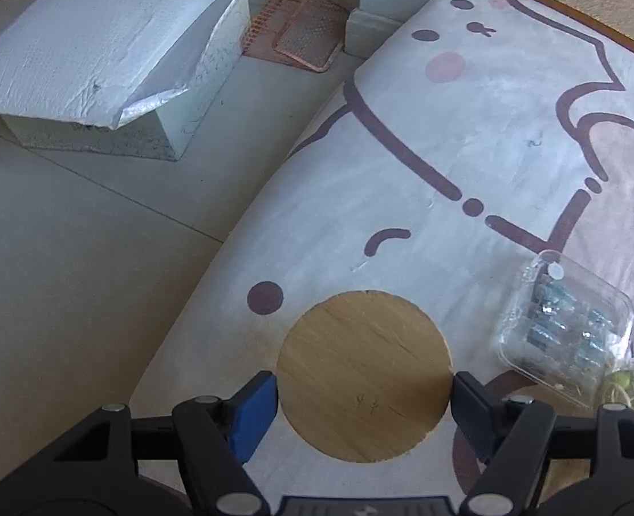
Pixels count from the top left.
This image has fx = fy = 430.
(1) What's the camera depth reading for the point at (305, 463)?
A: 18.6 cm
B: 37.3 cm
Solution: A: 18.6 cm
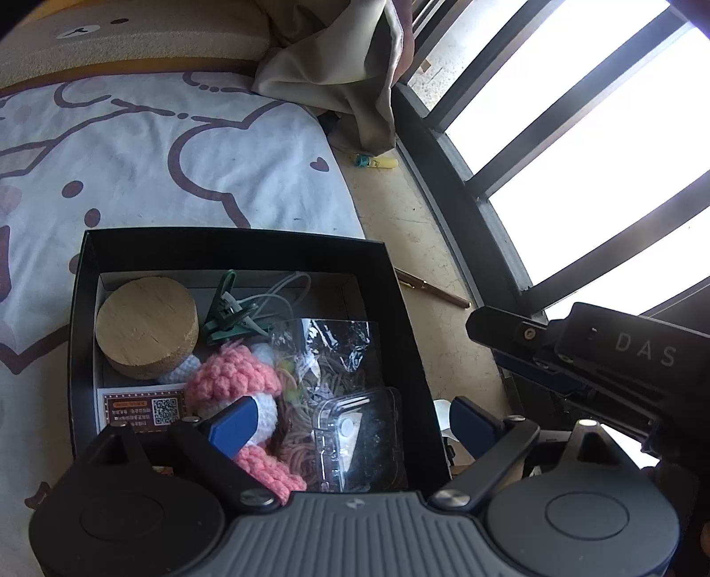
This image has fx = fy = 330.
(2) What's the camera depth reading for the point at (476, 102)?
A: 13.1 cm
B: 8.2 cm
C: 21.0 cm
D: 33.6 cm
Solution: D: 33.6 cm
